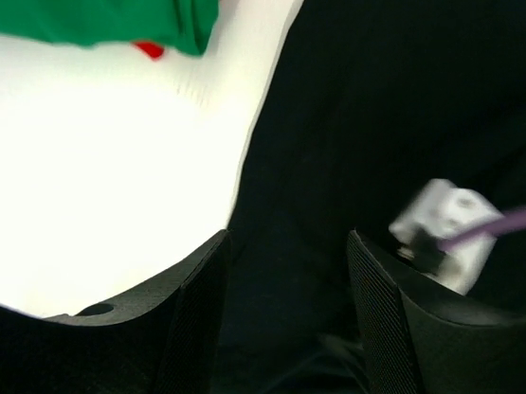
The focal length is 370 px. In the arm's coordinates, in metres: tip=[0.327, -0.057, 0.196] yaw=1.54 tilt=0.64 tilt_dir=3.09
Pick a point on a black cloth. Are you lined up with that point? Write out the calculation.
Black cloth: at (419, 74)
Going straight down, the gripper lands at: (285, 167)
Gap right in the picture ≈ 0.109 m
Gap up in the picture ≈ 0.078 m
Picture right, in the arm's axes = (cos(yaw), sin(yaw)) = (cos(1.54), sin(1.54)) = (0.031, 1.000)
Picture up, in the arm's axes = (-sin(yaw), cos(yaw)) = (-1.000, 0.031)
Move = gap right × picture right + gap up × picture up = 0.109 × (0.031, 1.000) + 0.078 × (-1.000, 0.031) = (-0.075, 0.111) m
Goal = tip + move = (0.327, -0.057) + (-0.075, 0.111) = (0.252, 0.054) m
Distance to move = √((-0.075)² + 0.111²) = 0.134 m
Lined up (within 0.02 m)? 0.134 ≥ 0.02, so no
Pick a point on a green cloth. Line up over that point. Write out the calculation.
Green cloth: at (85, 6)
Going straight down, the gripper lands at: (285, 167)
Gap right in the picture ≈ -0.127 m
Gap up in the picture ≈ 0.114 m
Picture right, in the arm's axes = (cos(yaw), sin(yaw)) = (cos(1.54), sin(1.54)) = (0.031, 1.000)
Picture up, in the arm's axes = (-sin(yaw), cos(yaw)) = (-1.000, 0.031)
Move = gap right × picture right + gap up × picture up = -0.127 × (0.031, 1.000) + 0.114 × (-1.000, 0.031) = (-0.118, -0.123) m
Goal = tip + move = (0.327, -0.057) + (-0.118, -0.123) = (0.209, -0.180) m
Distance to move = √((-0.118)² + (-0.123)²) = 0.170 m
Already lined up (within 0.02 m)? 0.170 ≥ 0.02, so no
